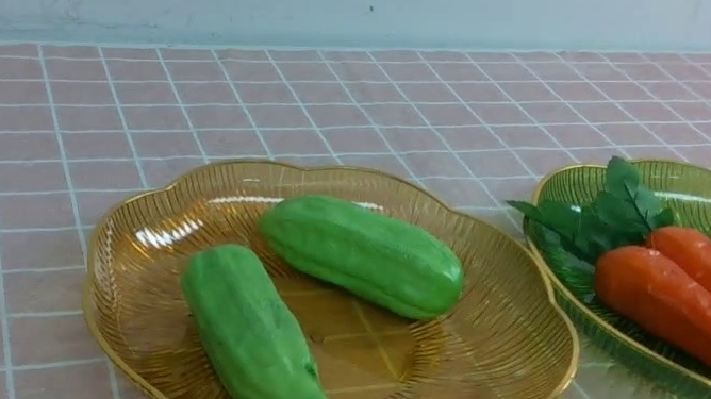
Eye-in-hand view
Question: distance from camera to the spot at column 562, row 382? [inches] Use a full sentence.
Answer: The z-distance from the camera to the spot at column 562, row 382 is 19 in.

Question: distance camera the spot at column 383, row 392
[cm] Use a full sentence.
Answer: The camera sees the spot at column 383, row 392 at a depth of 48 cm.

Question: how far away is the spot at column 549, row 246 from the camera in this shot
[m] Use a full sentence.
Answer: The depth of the spot at column 549, row 246 is 0.61 m.

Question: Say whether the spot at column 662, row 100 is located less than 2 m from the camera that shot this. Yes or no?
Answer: Yes.

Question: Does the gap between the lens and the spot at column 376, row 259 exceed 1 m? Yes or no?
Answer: No.

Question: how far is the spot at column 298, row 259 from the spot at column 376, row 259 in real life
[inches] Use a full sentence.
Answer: A straight line from the spot at column 376, row 259 to the spot at column 298, row 259 would be 2 in long.

